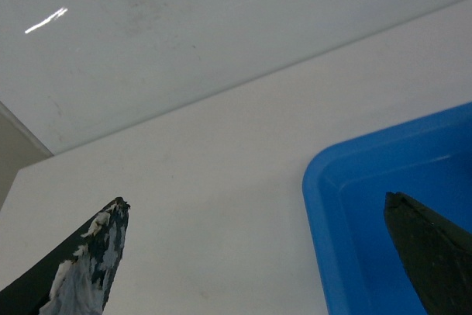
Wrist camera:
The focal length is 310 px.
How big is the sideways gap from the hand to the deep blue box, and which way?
13.7 centimeters right.
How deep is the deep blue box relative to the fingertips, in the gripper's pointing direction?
Something like 12.0 centimeters.
